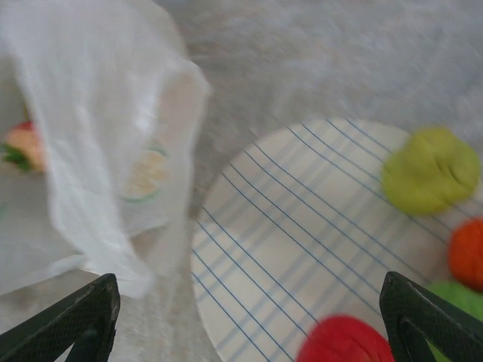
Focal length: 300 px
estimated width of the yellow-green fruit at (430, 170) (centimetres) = 6
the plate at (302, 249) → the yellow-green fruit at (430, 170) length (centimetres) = 11
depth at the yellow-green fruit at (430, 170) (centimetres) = 19
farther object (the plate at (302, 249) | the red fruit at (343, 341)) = plate
